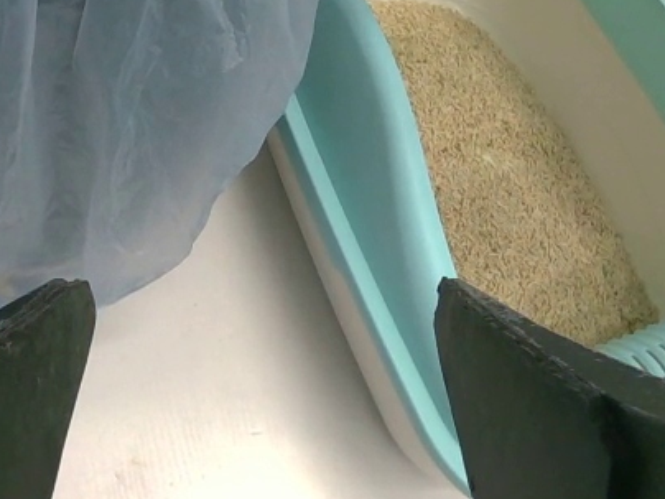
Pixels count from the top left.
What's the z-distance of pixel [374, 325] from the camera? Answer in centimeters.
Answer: 36cm
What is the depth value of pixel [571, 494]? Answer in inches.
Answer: 3in
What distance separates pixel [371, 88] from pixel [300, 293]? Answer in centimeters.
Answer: 16cm
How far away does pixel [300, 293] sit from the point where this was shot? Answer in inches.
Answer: 18in
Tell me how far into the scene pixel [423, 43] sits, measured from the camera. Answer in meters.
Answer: 0.60m
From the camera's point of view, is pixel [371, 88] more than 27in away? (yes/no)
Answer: no
